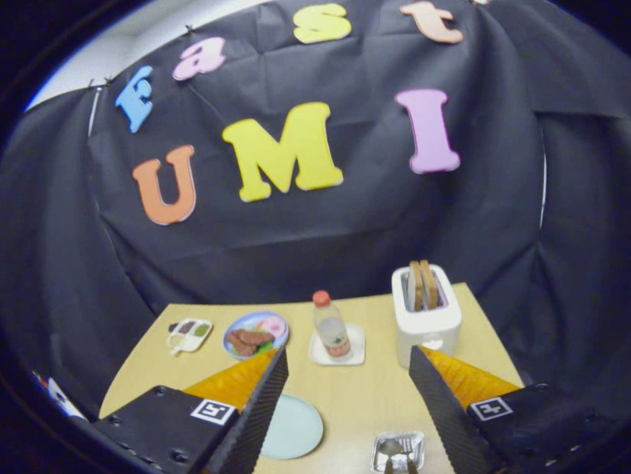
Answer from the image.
[request] How far away does the surface at x=275, y=315 sit from the point where this was shot? [centimeters]
[reply] 68.9
[request] What depth would a depth sensor at the camera report for the surface at x=219, y=369? [centimeters]
[reply] 52.6
[request] For my depth test, please say which of the surface at x=164, y=131 and the surface at x=360, y=79 is the farther object.
[reply] surface at x=164, y=131
[request] distance camera the surface at x=259, y=333
[centimeters]
[reply] 61.5
[request] Which of the surface at x=225, y=301 and the surface at x=327, y=391 is at the greater distance from the camera?
[reply] surface at x=225, y=301
